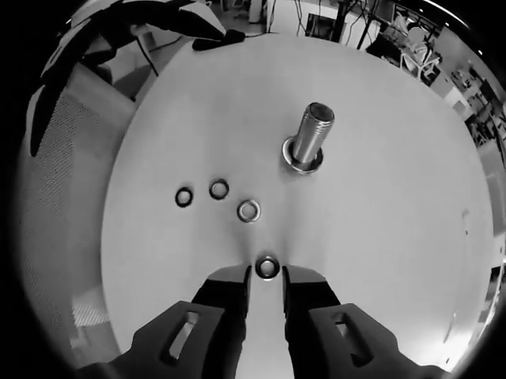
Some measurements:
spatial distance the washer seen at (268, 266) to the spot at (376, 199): 121 mm.
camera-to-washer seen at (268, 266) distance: 123 mm.
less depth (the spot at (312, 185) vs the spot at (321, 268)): The spot at (321, 268).
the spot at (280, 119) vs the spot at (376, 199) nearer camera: The spot at (376, 199).
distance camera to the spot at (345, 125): 166 mm.
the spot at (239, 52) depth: 223 mm.
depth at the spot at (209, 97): 181 mm.
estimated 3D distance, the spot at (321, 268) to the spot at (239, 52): 344 mm.
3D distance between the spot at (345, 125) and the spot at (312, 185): 92 mm.
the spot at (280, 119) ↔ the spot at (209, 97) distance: 98 mm.
